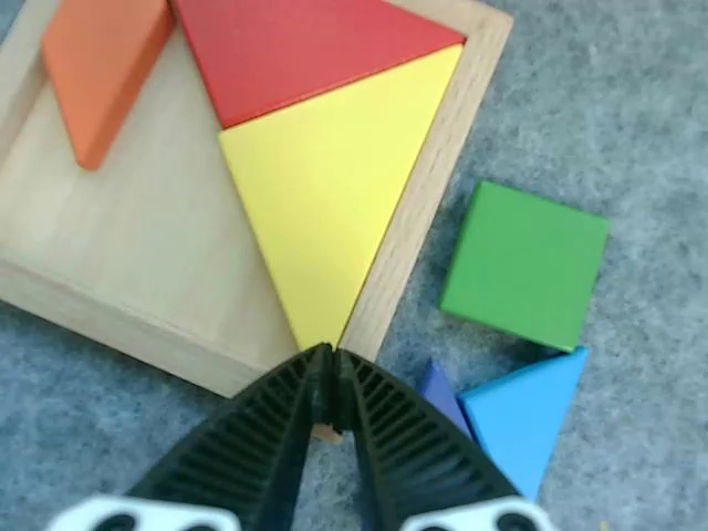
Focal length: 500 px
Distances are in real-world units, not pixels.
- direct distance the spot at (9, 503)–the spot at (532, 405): 13.5 cm.
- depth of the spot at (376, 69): 13.1 cm.
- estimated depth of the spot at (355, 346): 12.4 cm.
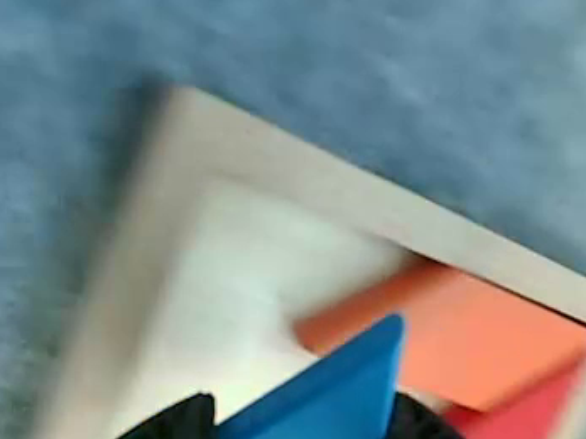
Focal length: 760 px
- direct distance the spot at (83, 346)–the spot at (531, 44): 10.4 cm.
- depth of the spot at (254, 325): 13.9 cm.
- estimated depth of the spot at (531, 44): 15.6 cm.
